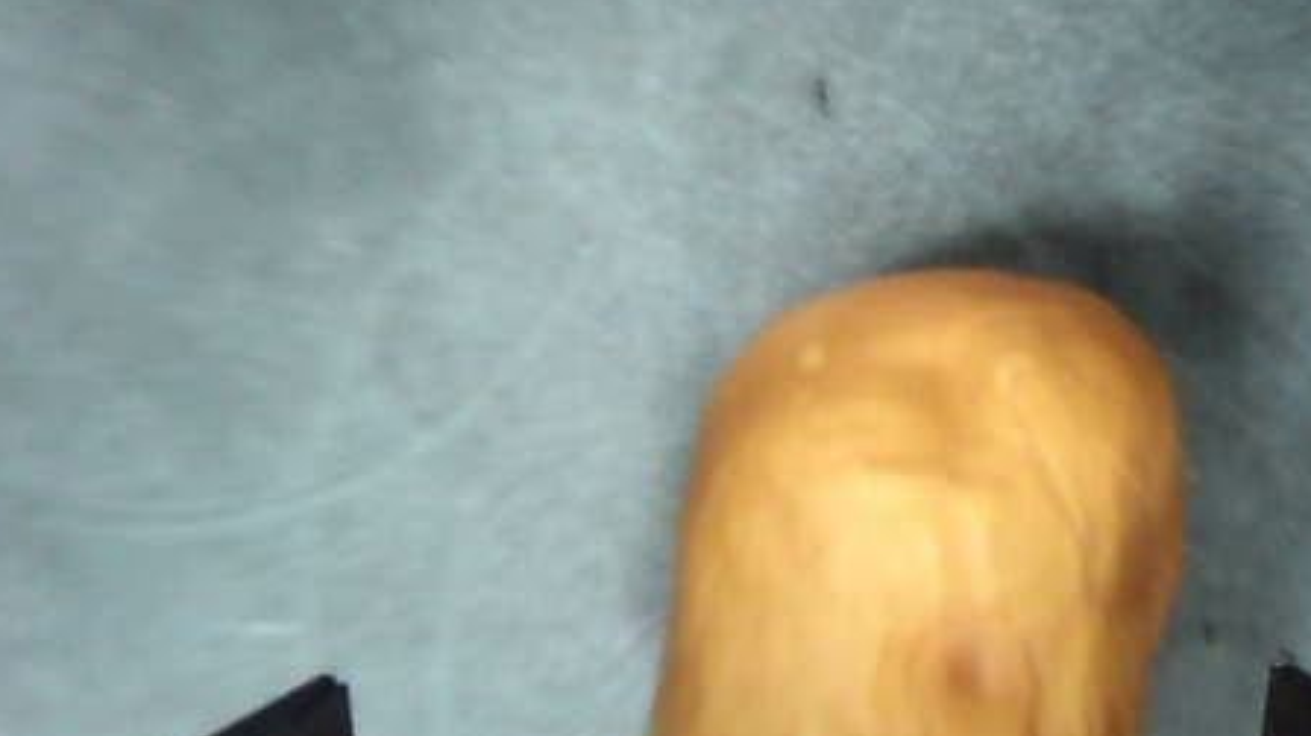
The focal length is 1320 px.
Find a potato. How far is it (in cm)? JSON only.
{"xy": [931, 523], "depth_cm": 11.1}
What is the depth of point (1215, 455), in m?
0.15
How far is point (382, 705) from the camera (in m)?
0.17
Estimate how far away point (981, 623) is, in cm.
11.0
